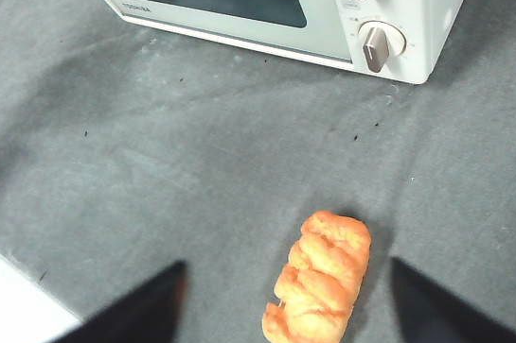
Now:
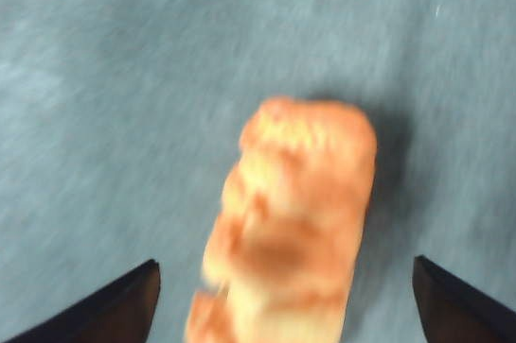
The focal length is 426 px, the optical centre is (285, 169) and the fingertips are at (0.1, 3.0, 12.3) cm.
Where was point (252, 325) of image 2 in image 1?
[297, 320]
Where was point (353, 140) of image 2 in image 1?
[358, 237]
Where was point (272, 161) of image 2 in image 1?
[317, 241]
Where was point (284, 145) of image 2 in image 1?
[324, 234]
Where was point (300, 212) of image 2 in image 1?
[328, 268]
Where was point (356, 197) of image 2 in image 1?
[358, 265]
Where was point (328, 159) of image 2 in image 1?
[345, 244]
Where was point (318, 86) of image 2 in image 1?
[345, 206]
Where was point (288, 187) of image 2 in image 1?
[323, 255]
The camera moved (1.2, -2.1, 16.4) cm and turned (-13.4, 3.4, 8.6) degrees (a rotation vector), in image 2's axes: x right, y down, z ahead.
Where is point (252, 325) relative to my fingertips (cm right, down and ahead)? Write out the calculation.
Same point in image 1: (297, 320)
Lens distortion: small
Without the rotation = (297, 320) rotated by (13.4, -3.4, -8.6) degrees = (286, 213)
Parallax in y = 213 − 325 = -112 px
Pixels from centre = 213 − 169 = 44 px
Depth = (focal length × move down − pixels from centre × move ahead) / parallax = (426 × (-2.1) − 44 × 16.4) / (-112) = (-894.6 − 721.6) / (-112) = -1616.2 / (-112) = 14.4 cm
Right of the camera = (x − centre x) × depth / focal length = (252 − 285) × 14.4 / 426 = -1.1 cm
Down from the camera = (y − centre y) × depth / focal length = (325 − 169) × 14.4 / 426 = 5.3 cm
From the fingertips = (right, down, depth) − fingertips = (-1.1, 5.3, 14.4) − (0.1, 3.0, 12.3) = (-1.2, 2.3, 2.1) cm
If I closed now, would that point be between the fingertips? no
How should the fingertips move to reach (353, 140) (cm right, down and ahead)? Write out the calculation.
Same point in image 1: (358, 237)
Lens distortion: small
Without the rotation = (358, 237) rotated by (13.4, -3.4, -8.6) degrees = (334, 127)
Parallax in x = 334 − 353 = -19 px
Pixels from centre = 334 − 285 = 49 px
Depth = (focal length × move right − pixels from centre × move ahead) / parallax = (426 × 1.2 − 49 × 16.4) / (-19) = (511.2 − 803.6) / (-19) = -292.4 / (-19) = 15.4 cm
Right of the camera = (x − centre x) × depth / focal length = (353 − 285) × 15.4 / 426 = 2.5 cm
Down from the camera = (y − centre y) × depth / focal length = (140 − 169) × 15.4 / 426 = -1.0 cm
From the fingertips = (right, down, depth) − fingertips = (2.5, -1.0, 15.4) − (0.1, 3.0, 12.3) = (2.4, -4.0, 3.1) cm
If I closed now, would that point be between the fingertips? no
